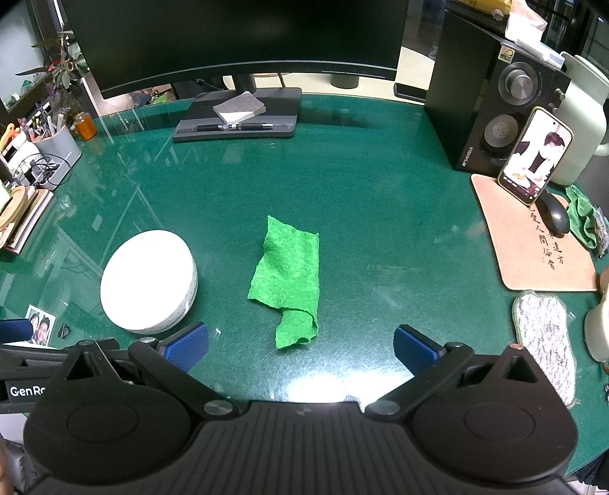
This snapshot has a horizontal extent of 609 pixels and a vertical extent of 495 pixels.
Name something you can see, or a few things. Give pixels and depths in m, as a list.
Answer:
- speaker [491, 110]: 0.285 m

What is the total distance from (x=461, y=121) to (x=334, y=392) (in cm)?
40.8

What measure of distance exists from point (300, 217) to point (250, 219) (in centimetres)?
6.2

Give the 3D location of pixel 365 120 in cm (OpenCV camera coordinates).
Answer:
(11.4, -24.6, 45.6)

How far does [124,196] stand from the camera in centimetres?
38.0

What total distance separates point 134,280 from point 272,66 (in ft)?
1.136

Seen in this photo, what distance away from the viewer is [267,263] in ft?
0.977

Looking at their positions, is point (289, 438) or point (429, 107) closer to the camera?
point (289, 438)

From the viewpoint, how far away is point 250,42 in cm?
31.6

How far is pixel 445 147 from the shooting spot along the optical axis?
41.3 cm

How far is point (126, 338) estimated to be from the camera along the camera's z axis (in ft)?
0.881

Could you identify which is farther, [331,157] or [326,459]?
[331,157]

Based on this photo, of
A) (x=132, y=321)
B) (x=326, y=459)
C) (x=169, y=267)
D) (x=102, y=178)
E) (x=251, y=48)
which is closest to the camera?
(x=326, y=459)

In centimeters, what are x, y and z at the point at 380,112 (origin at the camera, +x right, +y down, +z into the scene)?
(14.9, -27.9, 47.4)

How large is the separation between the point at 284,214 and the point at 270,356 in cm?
17.3

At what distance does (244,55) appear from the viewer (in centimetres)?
33.6

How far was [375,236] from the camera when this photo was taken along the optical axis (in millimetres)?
331

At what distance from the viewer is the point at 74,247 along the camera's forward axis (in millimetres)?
335
